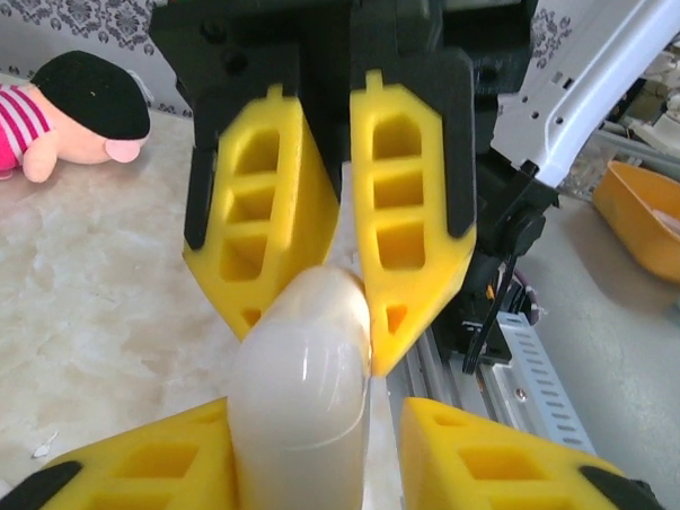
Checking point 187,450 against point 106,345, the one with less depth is point 187,450.
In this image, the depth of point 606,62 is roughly 31.6cm.
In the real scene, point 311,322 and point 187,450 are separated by 2.8cm, point to point.
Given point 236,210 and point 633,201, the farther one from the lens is point 633,201.
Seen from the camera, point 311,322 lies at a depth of 7.2cm.
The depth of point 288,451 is 6.2cm.
